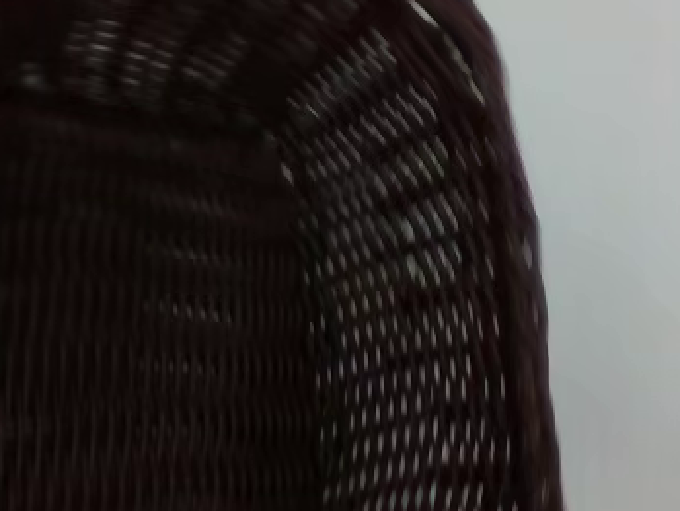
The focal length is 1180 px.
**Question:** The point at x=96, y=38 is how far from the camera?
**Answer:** Around 367 mm

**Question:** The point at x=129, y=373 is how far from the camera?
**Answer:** Around 376 mm

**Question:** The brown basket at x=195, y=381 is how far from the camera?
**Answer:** Around 391 mm

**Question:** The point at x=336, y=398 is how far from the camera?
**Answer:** Around 421 mm

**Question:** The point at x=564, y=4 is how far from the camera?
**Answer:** Around 542 mm

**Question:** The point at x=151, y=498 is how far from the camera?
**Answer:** Around 370 mm

